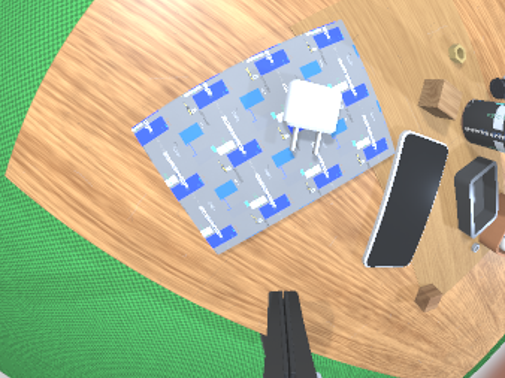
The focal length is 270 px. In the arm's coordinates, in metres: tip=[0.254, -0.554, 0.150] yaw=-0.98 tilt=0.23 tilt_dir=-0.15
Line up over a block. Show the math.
Block: at (440, 99)
Spot straight below the gripper: (249, 205)
Error right in the image: about 0.171 m
Error up in the image: about 0.099 m
Image right, in the arm's axes = (cos(yaw), sin(yaw)) = (cos(-0.98), sin(-0.98)) = (0.557, -0.830)
Image up, in the arm's axes = (-sin(yaw), cos(yaw)) = (0.830, 0.557)
Move = error right * image right + error up * image up = 0.171 * (0.557, -0.830) + 0.099 * (0.830, 0.557) = (0.177, -0.087) m
New position = tip + move = (0.254, -0.554) + (0.177, -0.087) = (0.431, -0.641) m
Length of the move = sqrt(0.177^2 + (-0.087)^2) = 0.197 m
Lined up before moving (within 0.02 m)? 0.197 >= 0.02, so no
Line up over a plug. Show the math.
Plug: at (311, 109)
Spot straight below the gripper: (249, 205)
Error right in the image: about 0.044 m
Error up in the image: about 0.078 m
Image right, in the arm's axes = (cos(yaw), sin(yaw)) = (cos(-0.98), sin(-0.98)) = (0.557, -0.830)
Image up, in the arm's axes = (-sin(yaw), cos(yaw)) = (0.830, 0.557)
Move = error right * image right + error up * image up = 0.044 * (0.557, -0.830) + 0.078 * (0.830, 0.557) = (0.089, 0.007) m
New position = tip + move = (0.254, -0.554) + (0.089, 0.007) = (0.343, -0.547) m
Length of the move = sqrt(0.089^2 + 0.007^2) = 0.089 m
Lined up before moving (within 0.02 m)? 0.089 >= 0.02, so no
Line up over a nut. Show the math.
Nut: at (460, 54)
Spot straight below the gripper: (249, 205)
Error right in the image: about 0.231 m
Error up in the image: about 0.158 m
Image right, in the arm's axes = (cos(yaw), sin(yaw)) = (cos(-0.98), sin(-0.98)) = (0.557, -0.830)
Image up, in the arm's axes = (-sin(yaw), cos(yaw)) = (0.830, 0.557)
Move = error right * image right + error up * image up = 0.231 * (0.557, -0.830) + 0.158 * (0.830, 0.557) = (0.260, -0.104) m
New position = tip + move = (0.254, -0.554) + (0.260, -0.104) = (0.514, -0.658) m
Length of the move = sqrt(0.260^2 + (-0.104)^2) = 0.280 m
Lined up before moving (within 0.02 m)? 0.280 >= 0.02, so no
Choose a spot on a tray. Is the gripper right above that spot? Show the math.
Tray: at (481, 196)
Spot straight below the gripper: (249, 205)
Error right in the image: about 0.315 m
Error up in the image: about -0.011 m (as if seen from straight overhead; perspective puts the point's pixel above the landing spot)
Image right, in the arm's axes = (cos(yaw), sin(yaw)) = (cos(-0.98), sin(-0.98)) = (0.557, -0.830)
Image up, in the arm's axes = (-sin(yaw), cos(yaw)) = (0.830, 0.557)
Move = error right * image right + error up * image up = 0.315 * (0.557, -0.830) + (-0.011) * (0.830, 0.557) = (0.166, -0.268) m
New position = tip + move = (0.254, -0.554) + (0.166, -0.268) = (0.420, -0.822) m
Length of the move = sqrt(0.166^2 + (-0.268)^2) = 0.315 m
Lined up (within 0.02 m)? 0.315 >= 0.02, so no
